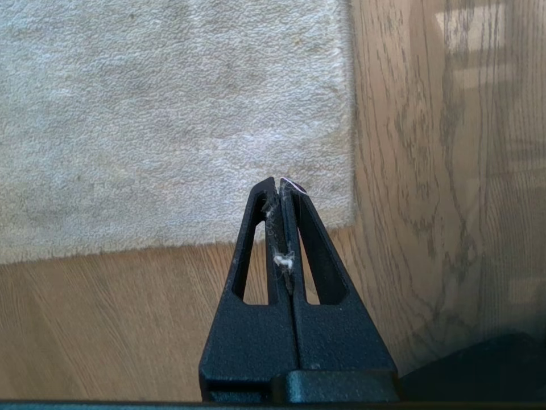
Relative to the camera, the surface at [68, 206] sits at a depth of 0.474 m.
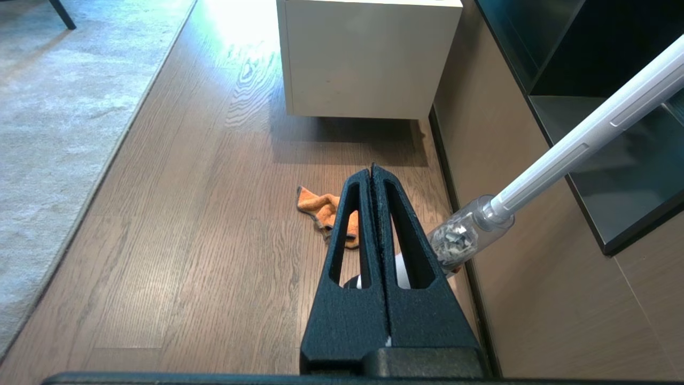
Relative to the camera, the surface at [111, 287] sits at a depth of 0.713 m.
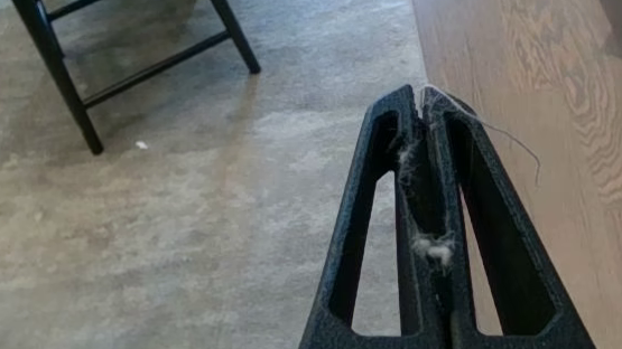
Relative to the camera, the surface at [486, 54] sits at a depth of 1.594 m.
